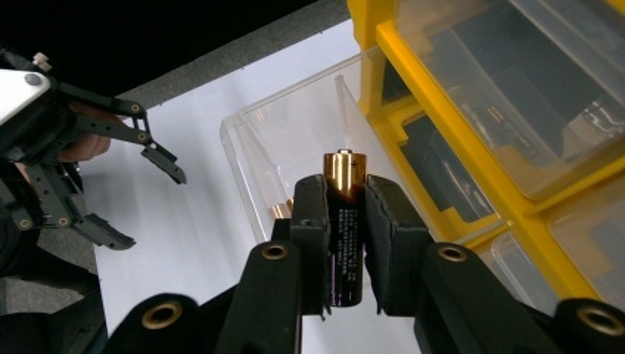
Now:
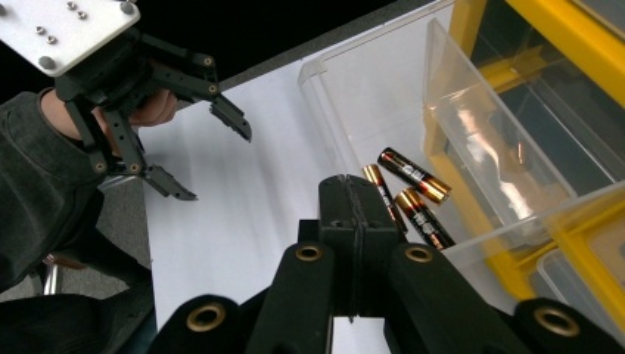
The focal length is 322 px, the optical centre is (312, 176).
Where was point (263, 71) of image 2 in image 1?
[212, 62]
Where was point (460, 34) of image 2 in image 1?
[368, 81]
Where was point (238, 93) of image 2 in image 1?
[178, 106]
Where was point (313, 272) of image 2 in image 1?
on the gripper
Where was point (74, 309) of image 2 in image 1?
[20, 334]
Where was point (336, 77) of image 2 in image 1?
[256, 126]
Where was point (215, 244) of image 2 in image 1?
[164, 262]
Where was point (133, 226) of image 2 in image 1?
hidden
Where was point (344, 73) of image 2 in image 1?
[262, 122]
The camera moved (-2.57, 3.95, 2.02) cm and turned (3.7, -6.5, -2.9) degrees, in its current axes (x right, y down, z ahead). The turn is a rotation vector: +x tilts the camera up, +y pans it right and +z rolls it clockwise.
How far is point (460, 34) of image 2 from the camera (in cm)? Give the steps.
Same point in image 1: (368, 81)
Lens distortion: small
Corrected for the turn = (368, 81) rotated by (-3.7, 6.5, 2.9) degrees = (410, 105)
Parallax in y = 105 - 34 = 71 px
Pixels from centre = 105 - 176 = -71 px
Depth = (focal length * move down - pixels from centre * move ahead) / parallax = (322 * 3.95 - (-71) * 2.02) / 71 = (1271.9 - (-143.42)) / 71 = 1415.32 / 71 = 19.9 cm
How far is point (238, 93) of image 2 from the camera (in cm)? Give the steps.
Same point in image 1: (178, 106)
Lens distortion: small
Corrected for the turn = (178, 106) rotated by (-3.7, 6.5, 2.9) degrees = (223, 124)
Parallax in y = 124 - 93 = 31 px
Pixels from centre = 124 - 176 = -52 px
Depth = (focal length * move down - pixels from centre * move ahead) / parallax = (322 * 3.95 - (-52) * 2.02) / 31 = (1271.9 - (-105.04)) / 31 = 1376.94 / 31 = 44.4 cm
